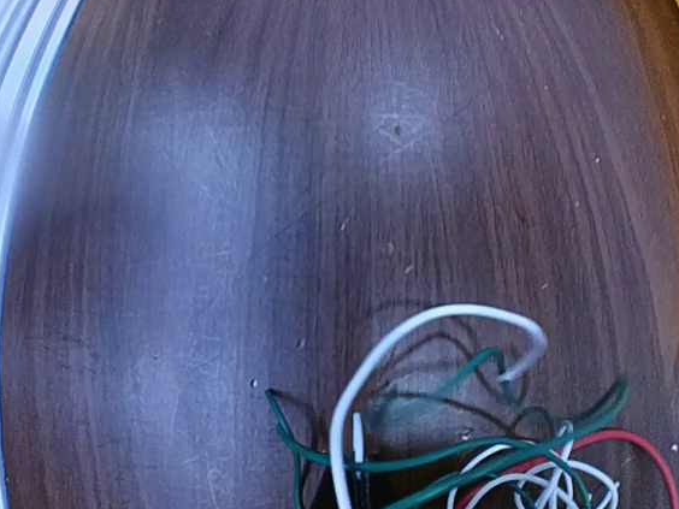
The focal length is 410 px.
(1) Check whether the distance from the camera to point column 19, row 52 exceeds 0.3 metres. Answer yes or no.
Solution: No
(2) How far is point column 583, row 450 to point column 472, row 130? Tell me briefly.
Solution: Looks like 0.120 metres.
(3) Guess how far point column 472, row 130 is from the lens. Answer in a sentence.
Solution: That's 0.137 metres.
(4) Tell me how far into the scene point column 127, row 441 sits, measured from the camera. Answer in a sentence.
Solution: It's 0.119 metres away.
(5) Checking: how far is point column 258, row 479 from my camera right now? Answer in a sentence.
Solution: That's 0.115 metres.
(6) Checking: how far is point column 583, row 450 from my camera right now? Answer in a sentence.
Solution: The camera is 0.111 metres from point column 583, row 450.
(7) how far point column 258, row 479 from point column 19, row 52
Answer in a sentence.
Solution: My estimate is 0.250 metres.
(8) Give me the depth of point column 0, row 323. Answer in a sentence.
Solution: The depth is 0.131 metres.
